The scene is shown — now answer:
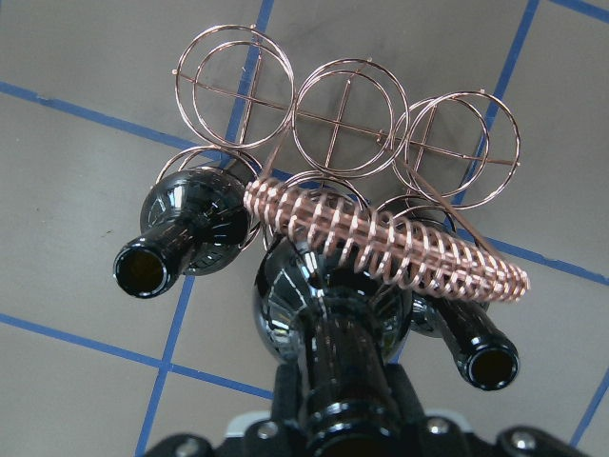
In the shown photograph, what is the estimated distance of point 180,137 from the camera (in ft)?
1.43

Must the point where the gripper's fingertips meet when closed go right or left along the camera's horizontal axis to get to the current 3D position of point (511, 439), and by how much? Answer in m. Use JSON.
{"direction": "right", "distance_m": 0.037}

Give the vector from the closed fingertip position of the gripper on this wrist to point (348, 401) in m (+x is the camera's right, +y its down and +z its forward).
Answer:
(-0.001, -0.015, -0.047)

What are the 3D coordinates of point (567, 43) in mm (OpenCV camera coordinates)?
(246, -175, 418)

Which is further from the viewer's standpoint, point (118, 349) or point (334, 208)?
point (118, 349)

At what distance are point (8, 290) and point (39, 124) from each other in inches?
7.17

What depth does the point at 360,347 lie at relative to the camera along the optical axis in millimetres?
138

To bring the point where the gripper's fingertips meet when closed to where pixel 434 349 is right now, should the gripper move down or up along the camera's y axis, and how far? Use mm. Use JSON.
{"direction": "down", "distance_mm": 77}

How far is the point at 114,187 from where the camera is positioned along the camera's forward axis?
44.5 centimetres

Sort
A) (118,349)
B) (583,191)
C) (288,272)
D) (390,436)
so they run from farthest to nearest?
1. (118,349)
2. (583,191)
3. (288,272)
4. (390,436)

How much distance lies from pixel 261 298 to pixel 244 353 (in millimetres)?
316

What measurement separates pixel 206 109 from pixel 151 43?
0.08 m

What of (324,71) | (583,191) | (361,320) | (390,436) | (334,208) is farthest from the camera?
(583,191)

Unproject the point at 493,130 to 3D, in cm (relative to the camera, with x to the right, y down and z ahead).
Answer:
(18.2, -9.4, 43.6)

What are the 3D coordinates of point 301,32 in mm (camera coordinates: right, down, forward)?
(-8, -182, 415)

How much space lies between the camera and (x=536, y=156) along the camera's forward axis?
44.1 cm

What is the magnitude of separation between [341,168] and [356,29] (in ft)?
0.43

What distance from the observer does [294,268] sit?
0.18 m

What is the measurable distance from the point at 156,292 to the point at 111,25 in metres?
0.33

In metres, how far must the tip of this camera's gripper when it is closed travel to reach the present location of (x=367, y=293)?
0.04

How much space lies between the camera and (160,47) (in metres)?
0.42

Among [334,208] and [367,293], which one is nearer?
[334,208]

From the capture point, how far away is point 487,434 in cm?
50.8

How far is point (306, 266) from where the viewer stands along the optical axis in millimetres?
182

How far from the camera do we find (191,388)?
492 millimetres

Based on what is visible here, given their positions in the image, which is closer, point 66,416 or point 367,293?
point 367,293

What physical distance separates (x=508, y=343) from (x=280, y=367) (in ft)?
0.40
